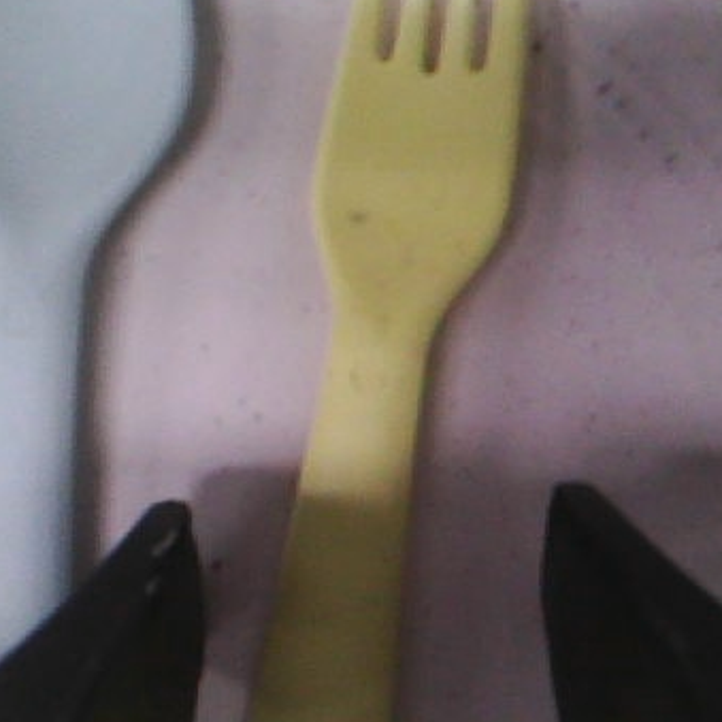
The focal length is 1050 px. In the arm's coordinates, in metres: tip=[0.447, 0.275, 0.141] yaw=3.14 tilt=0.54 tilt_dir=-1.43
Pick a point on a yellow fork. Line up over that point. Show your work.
Yellow fork: pixel (420, 130)
Where the gripper would land: (391, 570)
Gap right in the image ≈ 0.005 m
Gap up in the image ≈ 0.054 m
Image right, in the arm's axes = (cos(yaw), sin(yaw)) = (cos(3.14), sin(3.14)) = (-1.000, 0.002)
Image up, in the arm's axes = (-sin(yaw), cos(yaw)) = (-0.002, -1.000)
Move = gap right × image right + gap up × image up = 0.005 × (-1.000, 0.002) + 0.054 × (-0.002, -1.000) = (-0.005, -0.054) m
New position = tip + move = (0.447, 0.275) + (-0.005, -0.054) = (0.442, 0.221) m
Distance to move = √((-0.005)² + (-0.054)²) = 0.054 m
Lined up before the move (within 0.02 m)? 0.054 ≥ 0.02, so no
